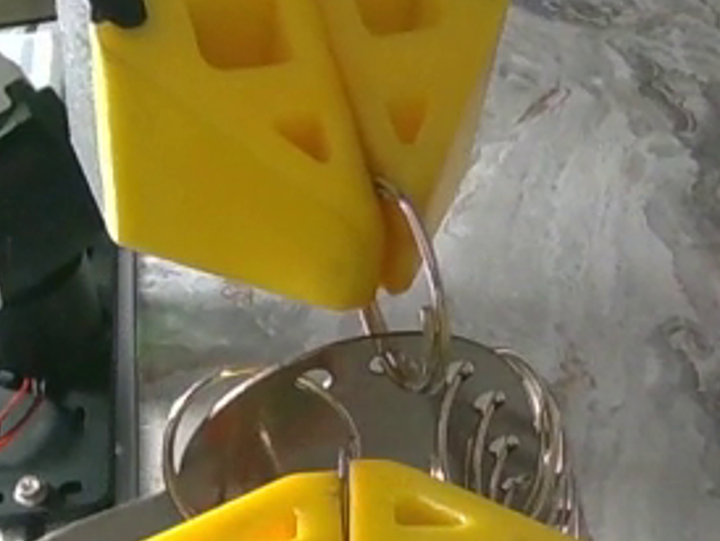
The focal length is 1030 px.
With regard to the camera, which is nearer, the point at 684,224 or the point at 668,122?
the point at 684,224

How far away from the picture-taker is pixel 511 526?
82 mm

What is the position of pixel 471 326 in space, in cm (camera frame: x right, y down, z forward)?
(5.7, 2.8, 54.0)

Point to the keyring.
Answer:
(497,413)

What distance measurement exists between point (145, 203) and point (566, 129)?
1.814 ft

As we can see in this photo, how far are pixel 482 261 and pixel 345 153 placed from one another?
467mm

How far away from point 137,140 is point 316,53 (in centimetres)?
2.2

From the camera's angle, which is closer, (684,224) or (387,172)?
(387,172)

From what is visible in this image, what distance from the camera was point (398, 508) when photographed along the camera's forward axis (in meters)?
0.087

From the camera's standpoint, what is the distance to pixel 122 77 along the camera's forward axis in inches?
4.11

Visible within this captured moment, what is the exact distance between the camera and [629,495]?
475 mm

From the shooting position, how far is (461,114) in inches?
4.46

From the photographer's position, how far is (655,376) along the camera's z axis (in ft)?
1.697

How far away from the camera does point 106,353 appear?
1.674 feet

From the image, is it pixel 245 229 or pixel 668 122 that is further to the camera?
pixel 668 122

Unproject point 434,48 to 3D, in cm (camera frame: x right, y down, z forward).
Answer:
(0.8, -2.5, 11.4)

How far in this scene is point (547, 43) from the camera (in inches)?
27.81
